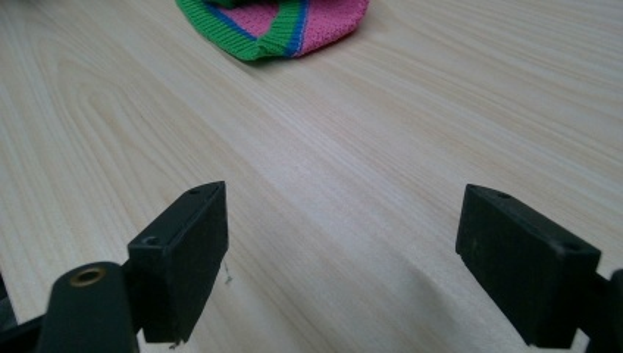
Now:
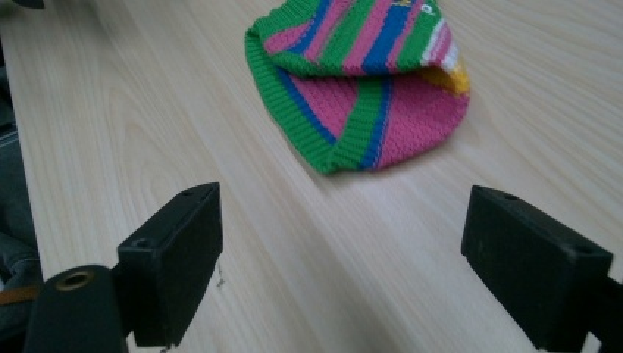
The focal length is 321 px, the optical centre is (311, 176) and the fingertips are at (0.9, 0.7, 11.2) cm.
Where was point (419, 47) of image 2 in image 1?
out of view
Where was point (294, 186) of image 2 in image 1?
[229, 78]
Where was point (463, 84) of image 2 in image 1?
out of view
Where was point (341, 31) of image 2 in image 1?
out of view
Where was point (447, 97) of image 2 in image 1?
[354, 1]
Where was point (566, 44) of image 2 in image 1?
out of view
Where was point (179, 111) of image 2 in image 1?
[114, 45]
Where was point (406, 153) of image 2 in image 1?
[325, 36]
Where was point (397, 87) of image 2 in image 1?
[313, 1]
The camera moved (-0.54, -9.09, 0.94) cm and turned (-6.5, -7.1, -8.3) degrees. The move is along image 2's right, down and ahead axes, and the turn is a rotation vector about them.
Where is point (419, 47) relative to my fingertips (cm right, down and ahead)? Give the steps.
Match in image 1: out of view, so can't triangulate
Depth by eye ~ 18.7 cm
Right of the camera = (x - centre x) * depth / focal length = (419 - 311) * 18.7 / 321 = 6.3 cm
Down from the camera = (y - centre y) * depth / focal length = (47 - 176) * 18.7 / 321 = -7.5 cm
From the fingertips = (right, down, depth) - fingertips = (6.3, -7.5, 18.7) - (0.9, 0.7, 11.2) = (5.4, -8.2, 7.5) cm
If I closed now, would that point be between the fingertips? no
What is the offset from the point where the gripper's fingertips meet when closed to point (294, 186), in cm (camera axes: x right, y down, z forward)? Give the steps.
Match in image 1: (229, 78)
Lens distortion: small
Without the rotation = (229, 78) rotated by (6.5, 7.1, 8.3) degrees = (285, 31)
Shift in y = 31 - 186 = -155 px
Pixels from centre = 31 - 176 = -145 px
Depth = (focal length * move down - pixels from centre * move ahead) / shift = (321 * (-9.09) - (-145) * 0.94) / (-155) = (-2917.89 - (-136.3)) / (-155) = -2781.59 / (-155) = 17.9 cm
Right of the camera = (x - centre x) * depth / focal length = (294 - 311) * 17.9 / 321 = -0.9 cm
Down from the camera = (y - centre y) * depth / focal length = (186 - 176) * 17.9 / 321 = 0.6 cm
From the fingertips = (right, down, depth) - fingertips = (-0.9, 0.6, 17.9) - (0.9, 0.7, 11.2) = (-1.8, -0.1, 6.7) cm
If I closed now, would that point be between the fingertips? no
